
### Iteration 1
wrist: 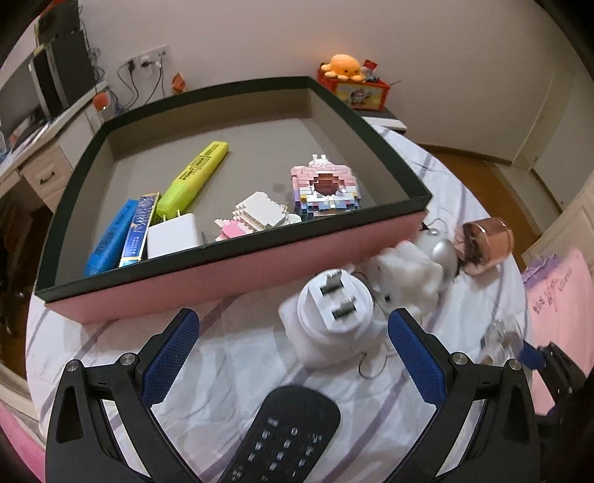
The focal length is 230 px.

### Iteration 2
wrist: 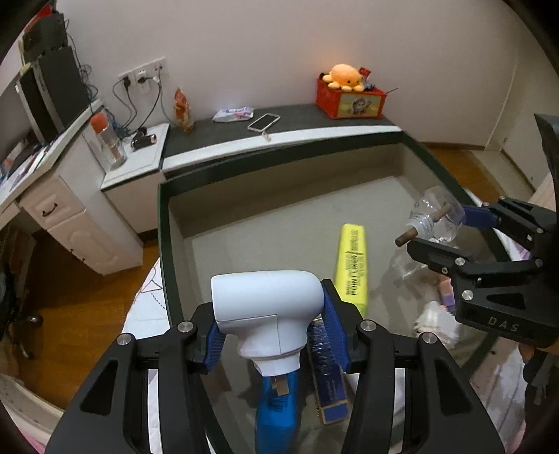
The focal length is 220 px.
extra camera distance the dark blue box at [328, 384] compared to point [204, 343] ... 4 centimeters
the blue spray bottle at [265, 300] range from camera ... 9 centimeters
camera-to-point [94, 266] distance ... 81 centimeters
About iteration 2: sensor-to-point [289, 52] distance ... 77 centimeters
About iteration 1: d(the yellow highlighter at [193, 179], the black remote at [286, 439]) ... 20 centimeters
